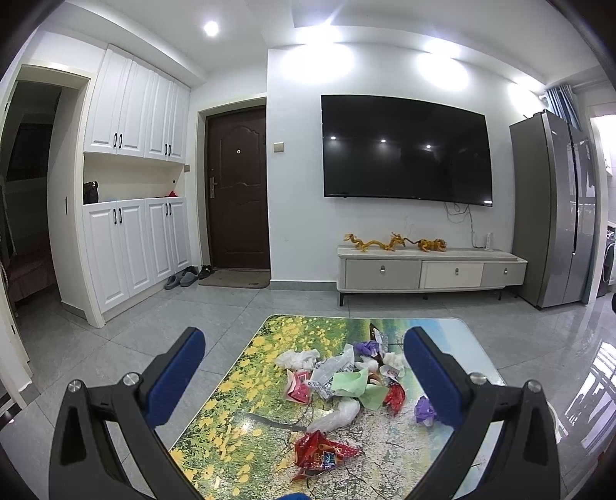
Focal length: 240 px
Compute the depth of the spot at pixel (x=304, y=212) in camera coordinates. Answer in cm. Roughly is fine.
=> 195cm.
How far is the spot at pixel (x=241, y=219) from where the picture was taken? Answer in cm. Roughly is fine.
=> 269cm.
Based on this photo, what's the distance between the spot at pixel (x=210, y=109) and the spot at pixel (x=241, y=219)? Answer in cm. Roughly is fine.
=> 143cm.
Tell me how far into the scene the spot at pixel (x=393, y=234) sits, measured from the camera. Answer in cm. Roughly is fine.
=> 187cm.
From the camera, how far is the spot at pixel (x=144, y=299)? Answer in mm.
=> 1855mm.
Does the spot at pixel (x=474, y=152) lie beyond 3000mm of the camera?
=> No.
